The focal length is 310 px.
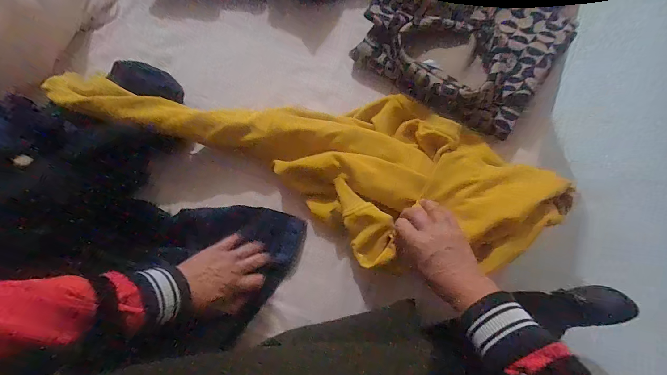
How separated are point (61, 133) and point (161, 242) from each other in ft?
0.699

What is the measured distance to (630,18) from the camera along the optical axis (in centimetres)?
121.4

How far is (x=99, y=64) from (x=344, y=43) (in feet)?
1.692

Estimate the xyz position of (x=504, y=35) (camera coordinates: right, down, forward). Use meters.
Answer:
(0.308, -0.273, 0.549)

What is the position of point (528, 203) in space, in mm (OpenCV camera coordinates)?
(285, 23, 447)

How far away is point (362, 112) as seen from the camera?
57.2 centimetres

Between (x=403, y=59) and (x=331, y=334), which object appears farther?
(x=403, y=59)

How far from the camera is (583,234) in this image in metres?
1.121

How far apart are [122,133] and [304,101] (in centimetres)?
31.7

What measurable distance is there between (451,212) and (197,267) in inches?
14.87

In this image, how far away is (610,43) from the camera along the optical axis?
1.228 meters

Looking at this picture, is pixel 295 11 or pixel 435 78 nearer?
pixel 435 78

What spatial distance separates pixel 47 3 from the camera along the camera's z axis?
0.606 meters

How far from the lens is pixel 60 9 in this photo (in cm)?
62.3

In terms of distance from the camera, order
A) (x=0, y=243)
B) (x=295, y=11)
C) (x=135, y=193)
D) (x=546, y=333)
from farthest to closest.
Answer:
(x=546, y=333) > (x=295, y=11) > (x=135, y=193) > (x=0, y=243)

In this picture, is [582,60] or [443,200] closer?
[443,200]

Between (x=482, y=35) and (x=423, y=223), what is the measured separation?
0.381 metres

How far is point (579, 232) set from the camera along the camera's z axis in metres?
1.149

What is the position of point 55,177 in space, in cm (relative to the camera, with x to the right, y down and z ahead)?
(-39.5, -1.4, 43.4)

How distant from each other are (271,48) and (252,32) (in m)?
0.060

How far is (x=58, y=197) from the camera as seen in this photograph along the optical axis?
0.441 meters

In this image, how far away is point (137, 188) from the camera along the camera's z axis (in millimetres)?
527

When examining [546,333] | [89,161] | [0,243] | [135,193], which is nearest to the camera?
[0,243]
